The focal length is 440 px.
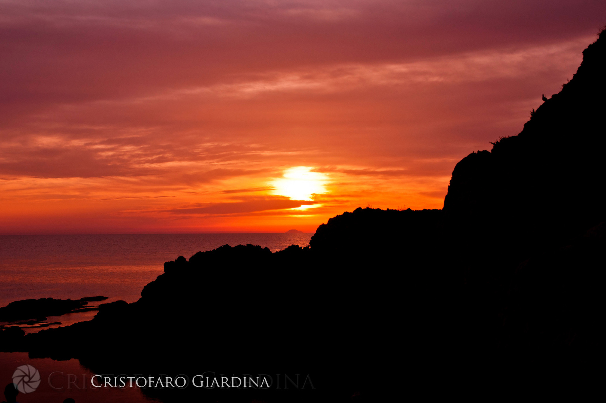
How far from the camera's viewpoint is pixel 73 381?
29.6 meters

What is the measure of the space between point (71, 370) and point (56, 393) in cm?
464

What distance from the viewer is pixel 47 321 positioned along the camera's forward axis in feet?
164

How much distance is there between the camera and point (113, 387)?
2866 centimetres

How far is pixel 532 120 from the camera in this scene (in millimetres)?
20406

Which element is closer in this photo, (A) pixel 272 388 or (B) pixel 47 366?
(A) pixel 272 388

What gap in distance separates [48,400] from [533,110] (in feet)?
104

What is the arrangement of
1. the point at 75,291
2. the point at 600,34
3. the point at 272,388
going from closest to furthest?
the point at 600,34
the point at 272,388
the point at 75,291

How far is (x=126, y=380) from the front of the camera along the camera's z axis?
29672 mm

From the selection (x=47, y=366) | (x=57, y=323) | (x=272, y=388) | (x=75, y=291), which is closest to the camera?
(x=272, y=388)

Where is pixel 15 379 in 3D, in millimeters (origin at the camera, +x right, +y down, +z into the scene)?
(-19366, 11961, 29375)

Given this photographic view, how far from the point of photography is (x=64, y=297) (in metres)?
70.9

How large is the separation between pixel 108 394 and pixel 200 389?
19.1ft

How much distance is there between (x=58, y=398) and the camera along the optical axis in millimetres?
26641

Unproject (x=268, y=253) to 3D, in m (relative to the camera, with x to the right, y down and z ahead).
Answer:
(-2.69, 4.06, 34.06)

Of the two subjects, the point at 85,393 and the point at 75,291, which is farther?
the point at 75,291

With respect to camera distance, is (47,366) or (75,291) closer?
(47,366)

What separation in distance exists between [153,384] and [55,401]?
558 cm

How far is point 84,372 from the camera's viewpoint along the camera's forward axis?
31469 mm

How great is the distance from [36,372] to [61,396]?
5.94m

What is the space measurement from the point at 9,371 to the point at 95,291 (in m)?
48.3

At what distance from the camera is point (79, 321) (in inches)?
1998

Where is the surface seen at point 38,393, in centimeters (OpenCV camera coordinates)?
(-1658, 1202, 2734)
